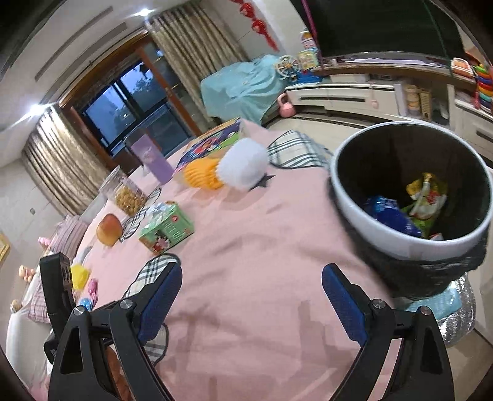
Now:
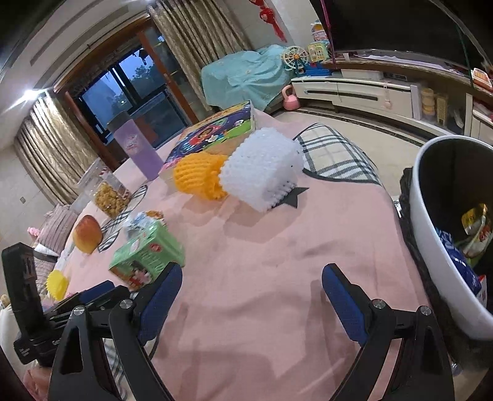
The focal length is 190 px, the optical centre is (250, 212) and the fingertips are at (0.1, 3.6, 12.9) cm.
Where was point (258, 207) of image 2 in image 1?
[242, 189]
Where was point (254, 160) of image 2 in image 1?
[238, 160]
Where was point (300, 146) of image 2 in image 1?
[271, 149]
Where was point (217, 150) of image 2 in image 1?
[215, 155]
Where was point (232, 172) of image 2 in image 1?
[224, 168]
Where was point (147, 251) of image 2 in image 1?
[169, 221]
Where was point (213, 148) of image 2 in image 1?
[213, 154]
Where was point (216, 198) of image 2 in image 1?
[215, 188]
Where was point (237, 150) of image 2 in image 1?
[226, 154]
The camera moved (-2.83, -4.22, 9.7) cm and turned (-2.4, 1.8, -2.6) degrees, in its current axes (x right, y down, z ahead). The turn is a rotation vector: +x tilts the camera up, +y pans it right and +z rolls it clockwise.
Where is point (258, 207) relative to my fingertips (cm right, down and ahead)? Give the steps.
Match in image 1: (242, 189)
Lens distortion: small
Without the rotation = (242, 189) rotated by (2.4, -1.8, 2.6) degrees = (237, 180)
Disparity in y = 180 − 207 = -27 px
Pixels from centre = 180 − 212 = -32 px
Depth = (focal length × move down − pixels from centre × move ahead) / disparity = (190 × (-4.22) − (-32) × 9.7) / (-27) = (-801.8 − (-310.4)) / (-27) = -491.4 / (-27) = 18.2 cm
Right of the camera = (x − centre x) × depth / focal length = (258 − 250) × 18.2 / 190 = 0.8 cm
Down from the camera = (y − centre y) × depth / focal length = (207 − 212) × 18.2 / 190 = -0.5 cm
Offset = (right, down, depth) − fingertips = (0.8, -0.5, 18.2) − (0.1, 3.6, 12.9) = (0.7, -4.1, 5.3) cm
Between the fingers? no
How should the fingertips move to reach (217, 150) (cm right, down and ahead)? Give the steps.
Match in image 1: (215, 155)
Lens distortion: small
Without the rotation = (215, 155) rotated by (2.4, -1.8, 2.6) degrees = (211, 144)
Disparity in x = 211 − 217 = -6 px, too small to triangulate
Depth ≈ 26.8 cm
Right of the camera ≈ -5.0 cm
Down from the camera ≈ -9.2 cm
Offset = (right, down, depth) − fingertips = (-5.0, -9.2, 26.8) − (0.1, 3.6, 12.9) = (-5.1, -12.8, 13.9) cm
Between the fingers? no
